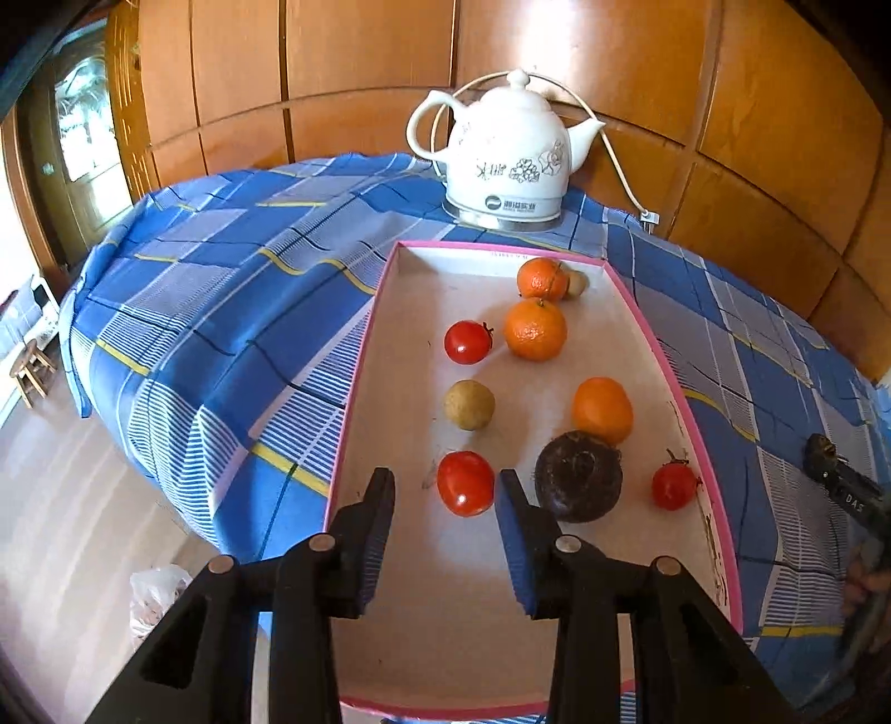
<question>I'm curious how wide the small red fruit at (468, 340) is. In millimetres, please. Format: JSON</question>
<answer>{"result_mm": 29}</answer>
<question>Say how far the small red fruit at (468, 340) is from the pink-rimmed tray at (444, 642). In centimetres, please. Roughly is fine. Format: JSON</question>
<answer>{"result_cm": 16}</answer>
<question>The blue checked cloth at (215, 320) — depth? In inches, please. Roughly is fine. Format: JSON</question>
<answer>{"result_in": 9}</answer>
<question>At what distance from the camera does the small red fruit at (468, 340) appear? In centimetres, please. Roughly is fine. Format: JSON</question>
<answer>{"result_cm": 20}</answer>
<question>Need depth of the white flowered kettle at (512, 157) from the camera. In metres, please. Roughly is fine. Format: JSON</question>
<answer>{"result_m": 0.29}</answer>
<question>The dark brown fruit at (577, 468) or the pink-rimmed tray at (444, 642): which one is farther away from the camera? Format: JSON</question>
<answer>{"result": "dark brown fruit"}</answer>
